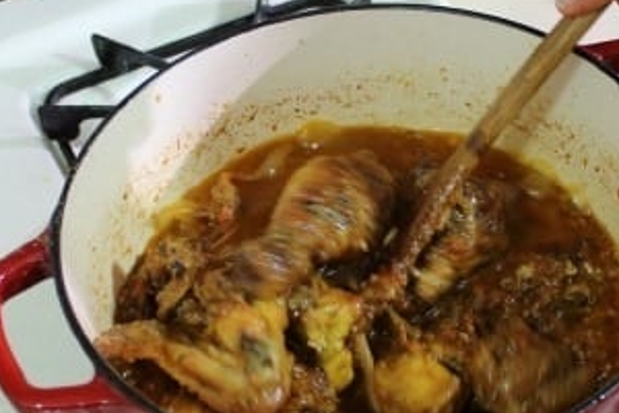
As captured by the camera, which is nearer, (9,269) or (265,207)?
(9,269)

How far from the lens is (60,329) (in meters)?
0.83

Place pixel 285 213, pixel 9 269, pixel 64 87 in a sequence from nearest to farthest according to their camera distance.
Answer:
pixel 9 269
pixel 285 213
pixel 64 87

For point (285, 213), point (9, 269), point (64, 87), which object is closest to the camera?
point (9, 269)

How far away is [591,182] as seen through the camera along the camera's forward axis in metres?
0.81

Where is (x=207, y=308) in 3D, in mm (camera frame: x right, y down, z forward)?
(-58, 58, 712)

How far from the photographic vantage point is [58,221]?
658 mm

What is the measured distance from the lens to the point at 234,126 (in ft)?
2.84

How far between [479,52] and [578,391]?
10.1 inches

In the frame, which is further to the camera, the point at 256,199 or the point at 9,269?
the point at 256,199

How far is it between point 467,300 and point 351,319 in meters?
0.07

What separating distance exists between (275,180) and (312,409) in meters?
0.23

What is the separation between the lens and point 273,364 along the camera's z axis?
0.68 metres

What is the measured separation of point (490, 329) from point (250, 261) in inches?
5.8

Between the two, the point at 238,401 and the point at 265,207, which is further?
the point at 265,207

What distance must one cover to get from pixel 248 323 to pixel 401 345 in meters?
0.09

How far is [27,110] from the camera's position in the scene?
976mm

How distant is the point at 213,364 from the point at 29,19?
47cm

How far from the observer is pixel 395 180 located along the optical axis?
2.74ft

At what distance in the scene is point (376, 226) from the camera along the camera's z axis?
0.79m

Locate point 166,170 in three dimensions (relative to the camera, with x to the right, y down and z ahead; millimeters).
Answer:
(-96, -24, 842)

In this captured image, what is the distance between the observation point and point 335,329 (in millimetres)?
720

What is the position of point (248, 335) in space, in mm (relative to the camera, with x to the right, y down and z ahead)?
(-33, 71, 687)
